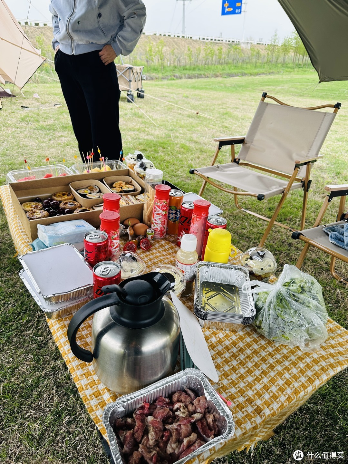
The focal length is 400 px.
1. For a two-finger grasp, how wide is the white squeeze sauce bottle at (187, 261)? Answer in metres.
Approximately 0.05m.
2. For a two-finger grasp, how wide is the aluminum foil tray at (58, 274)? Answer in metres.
Approximately 0.16m.
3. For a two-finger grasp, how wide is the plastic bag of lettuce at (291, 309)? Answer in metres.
Approximately 0.16m.
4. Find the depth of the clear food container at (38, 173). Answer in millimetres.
Approximately 1491mm.
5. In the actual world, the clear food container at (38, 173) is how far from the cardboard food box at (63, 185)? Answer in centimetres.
Approximately 22cm.
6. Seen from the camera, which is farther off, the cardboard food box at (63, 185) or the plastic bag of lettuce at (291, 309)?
The cardboard food box.
